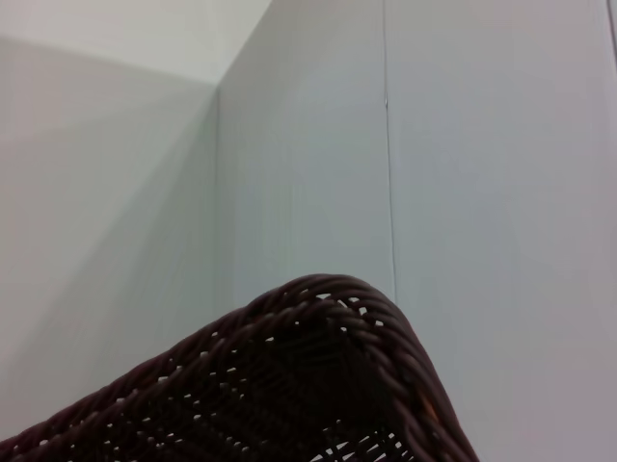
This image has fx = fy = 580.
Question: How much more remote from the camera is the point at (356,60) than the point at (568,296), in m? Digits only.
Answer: 0.442

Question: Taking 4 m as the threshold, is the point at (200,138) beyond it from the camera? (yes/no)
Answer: no

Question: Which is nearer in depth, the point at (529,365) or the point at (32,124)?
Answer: point at (529,365)

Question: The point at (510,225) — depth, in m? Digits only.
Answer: 0.670

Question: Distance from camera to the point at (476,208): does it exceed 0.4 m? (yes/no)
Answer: yes

